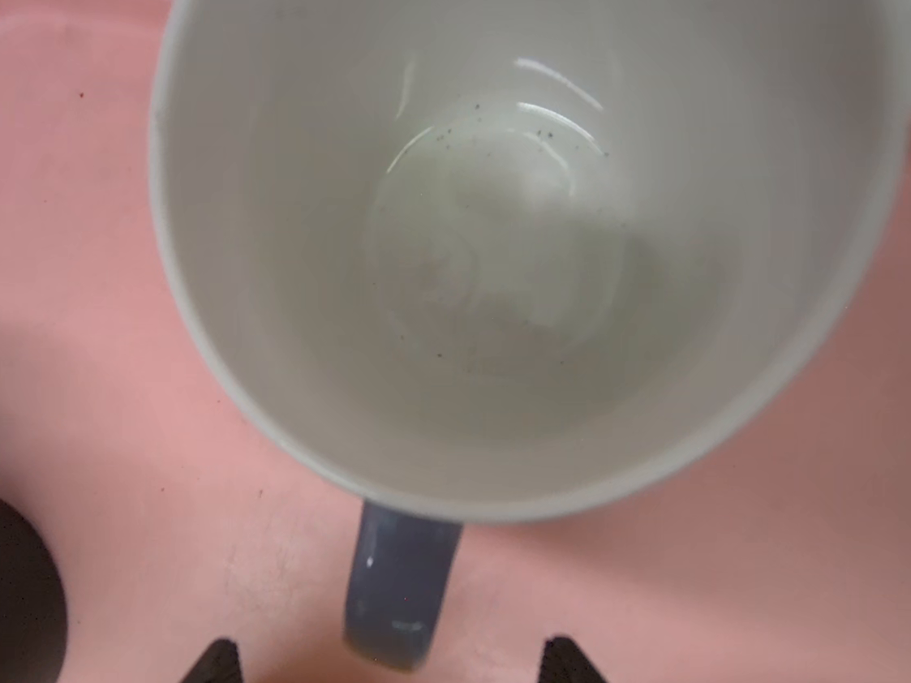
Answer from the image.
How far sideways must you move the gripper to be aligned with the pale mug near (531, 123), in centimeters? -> 3.4 centimeters right.
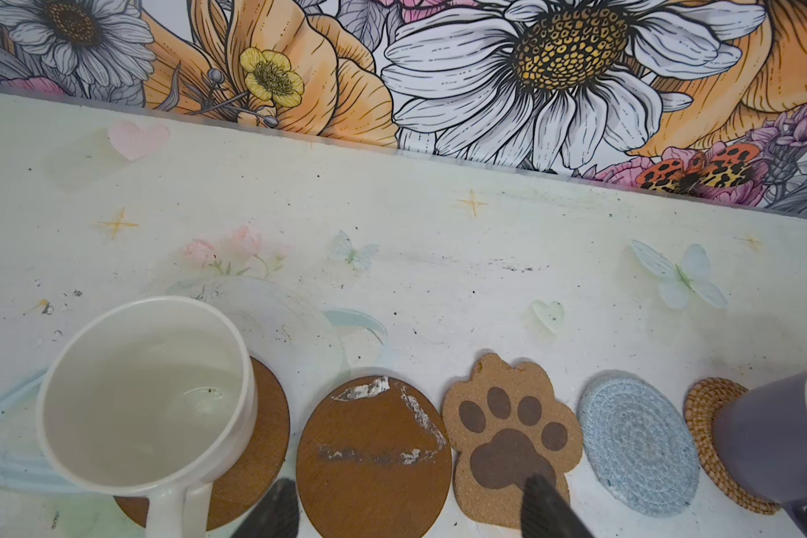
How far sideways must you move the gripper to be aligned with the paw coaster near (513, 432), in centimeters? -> 7.8 centimeters right.
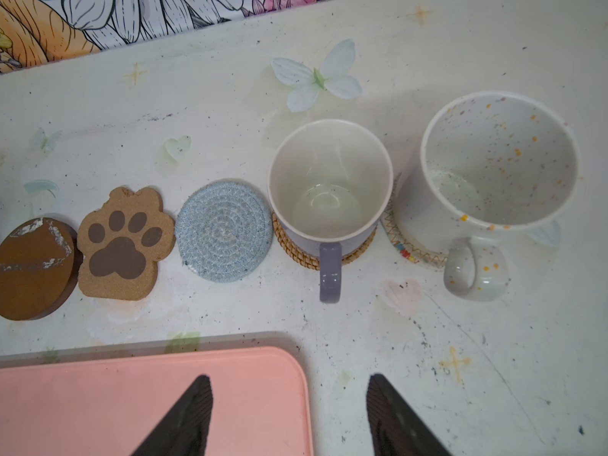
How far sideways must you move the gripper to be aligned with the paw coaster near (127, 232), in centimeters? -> 18.3 centimeters left.
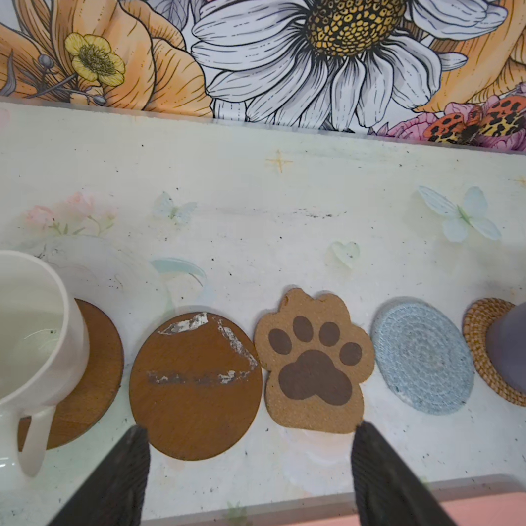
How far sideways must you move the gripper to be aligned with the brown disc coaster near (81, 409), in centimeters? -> 12.9 centimeters left.
